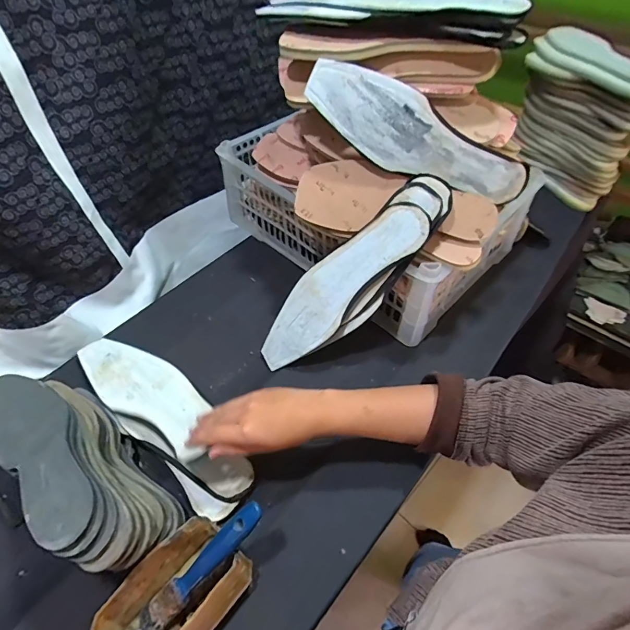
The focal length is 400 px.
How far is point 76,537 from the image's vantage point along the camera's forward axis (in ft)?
1.057

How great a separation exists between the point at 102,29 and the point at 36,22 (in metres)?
0.090

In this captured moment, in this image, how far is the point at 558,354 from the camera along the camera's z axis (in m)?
1.156

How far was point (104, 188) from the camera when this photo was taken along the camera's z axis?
0.691m

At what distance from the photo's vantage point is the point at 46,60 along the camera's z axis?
54.8 cm

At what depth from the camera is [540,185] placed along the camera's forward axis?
0.632m

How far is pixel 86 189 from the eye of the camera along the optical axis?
2.188ft

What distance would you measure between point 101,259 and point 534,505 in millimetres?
715

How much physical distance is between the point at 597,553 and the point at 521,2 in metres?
0.509

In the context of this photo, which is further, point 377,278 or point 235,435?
point 377,278

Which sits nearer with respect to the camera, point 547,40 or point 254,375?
point 254,375

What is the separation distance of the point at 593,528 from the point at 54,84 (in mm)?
773

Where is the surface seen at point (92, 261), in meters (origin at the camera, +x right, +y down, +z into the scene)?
(-0.382, -0.092, 0.686)

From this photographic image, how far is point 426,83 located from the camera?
478 millimetres

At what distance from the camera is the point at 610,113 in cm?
70.1

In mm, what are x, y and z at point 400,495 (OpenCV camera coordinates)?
(97, 206, 457)

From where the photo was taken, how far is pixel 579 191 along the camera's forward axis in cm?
80.8

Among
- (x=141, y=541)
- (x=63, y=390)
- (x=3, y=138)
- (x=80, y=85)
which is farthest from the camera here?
(x=80, y=85)

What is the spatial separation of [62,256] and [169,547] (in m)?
0.487

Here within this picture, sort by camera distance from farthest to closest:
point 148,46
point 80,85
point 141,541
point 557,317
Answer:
point 557,317 → point 148,46 → point 80,85 → point 141,541

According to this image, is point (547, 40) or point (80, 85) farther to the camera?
point (547, 40)

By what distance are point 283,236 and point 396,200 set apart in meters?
0.267

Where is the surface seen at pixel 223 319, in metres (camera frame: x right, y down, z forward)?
(-0.144, 0.007, 0.631)
